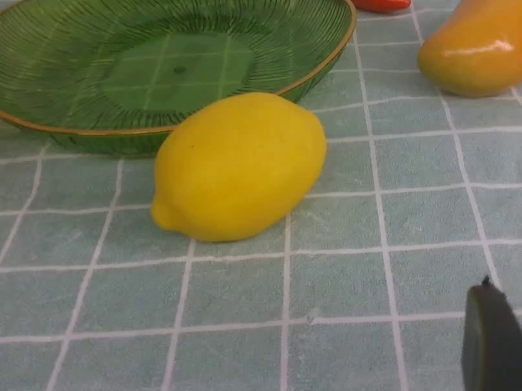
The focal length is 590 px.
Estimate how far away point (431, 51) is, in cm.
35.6
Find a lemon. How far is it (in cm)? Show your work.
Pixel: (239, 167)
Edges: (155, 162), (321, 172)
Span in pixels = sqrt((321 - 155)**2 + (172 - 162)**2) = 166 px
Real span ~ 7.7 cm
Distance = focal length * real span / span in pixels = 590 * 7.7 / 166 = 27.4 cm
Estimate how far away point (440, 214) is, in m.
0.298
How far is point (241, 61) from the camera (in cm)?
42.3
